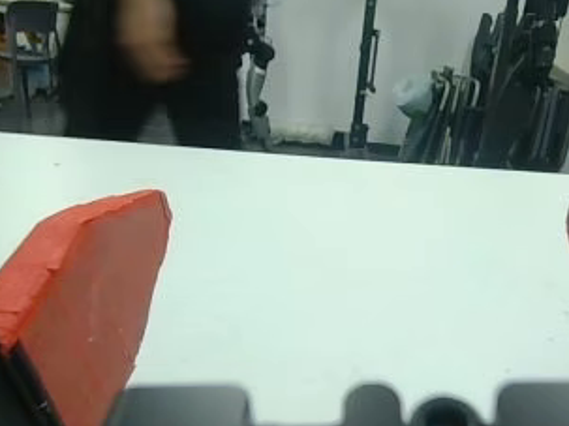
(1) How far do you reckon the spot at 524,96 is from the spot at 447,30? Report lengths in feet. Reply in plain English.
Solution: 4.4ft
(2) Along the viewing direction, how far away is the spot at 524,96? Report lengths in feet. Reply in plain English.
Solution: It's about 6.4ft away.
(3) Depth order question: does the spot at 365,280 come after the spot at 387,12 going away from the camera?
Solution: No
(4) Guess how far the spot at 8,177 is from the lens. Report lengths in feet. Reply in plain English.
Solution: The spot at 8,177 sits about 1.7ft away.
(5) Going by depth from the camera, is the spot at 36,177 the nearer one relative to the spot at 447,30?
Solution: Yes
